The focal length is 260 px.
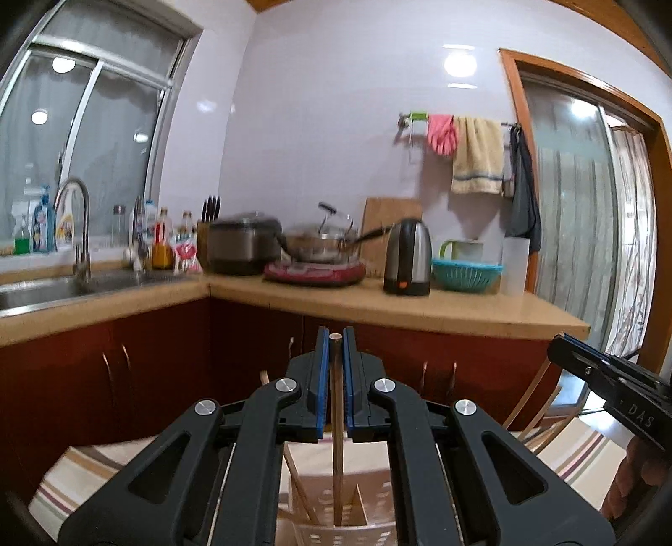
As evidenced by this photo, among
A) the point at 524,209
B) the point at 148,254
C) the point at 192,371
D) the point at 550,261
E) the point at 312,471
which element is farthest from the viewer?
the point at 550,261

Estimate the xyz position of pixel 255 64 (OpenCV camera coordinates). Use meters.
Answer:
(-0.561, -1.437, 1.306)

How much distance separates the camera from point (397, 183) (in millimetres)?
1098

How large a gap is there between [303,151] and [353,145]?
0.900ft

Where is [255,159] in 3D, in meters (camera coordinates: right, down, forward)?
(-0.465, -0.643, 1.344)

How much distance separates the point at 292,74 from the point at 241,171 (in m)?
0.690

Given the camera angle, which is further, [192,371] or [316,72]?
[316,72]

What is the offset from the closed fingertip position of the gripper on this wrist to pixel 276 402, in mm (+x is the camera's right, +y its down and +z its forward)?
(-18, 4, -62)

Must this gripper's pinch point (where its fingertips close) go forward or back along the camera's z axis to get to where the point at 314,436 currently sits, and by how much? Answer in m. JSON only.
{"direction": "back", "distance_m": 0.068}

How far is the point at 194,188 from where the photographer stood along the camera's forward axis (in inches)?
50.00

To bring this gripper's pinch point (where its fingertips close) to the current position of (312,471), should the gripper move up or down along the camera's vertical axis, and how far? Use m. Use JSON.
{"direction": "down", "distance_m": 0.280}

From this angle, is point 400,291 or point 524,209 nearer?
point 400,291

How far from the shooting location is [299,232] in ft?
2.813

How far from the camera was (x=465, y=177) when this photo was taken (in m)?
0.926

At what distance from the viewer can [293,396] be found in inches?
2.84

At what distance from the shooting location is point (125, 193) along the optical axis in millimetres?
970

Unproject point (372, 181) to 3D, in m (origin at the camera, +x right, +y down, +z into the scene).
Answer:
(0.165, -0.415, 1.135)

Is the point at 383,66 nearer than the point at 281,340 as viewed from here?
No

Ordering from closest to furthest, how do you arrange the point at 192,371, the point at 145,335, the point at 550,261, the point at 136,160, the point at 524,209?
the point at 145,335
the point at 192,371
the point at 524,209
the point at 136,160
the point at 550,261

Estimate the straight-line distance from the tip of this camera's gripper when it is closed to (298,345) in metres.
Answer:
0.590

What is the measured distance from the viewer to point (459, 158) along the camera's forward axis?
3.005 feet

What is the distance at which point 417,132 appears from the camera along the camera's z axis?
1.014m

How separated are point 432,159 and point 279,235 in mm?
745

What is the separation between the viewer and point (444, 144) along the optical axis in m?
0.899

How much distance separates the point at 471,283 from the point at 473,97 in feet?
3.001

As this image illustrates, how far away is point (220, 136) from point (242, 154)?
0.236 m

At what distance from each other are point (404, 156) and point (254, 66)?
128.3 centimetres
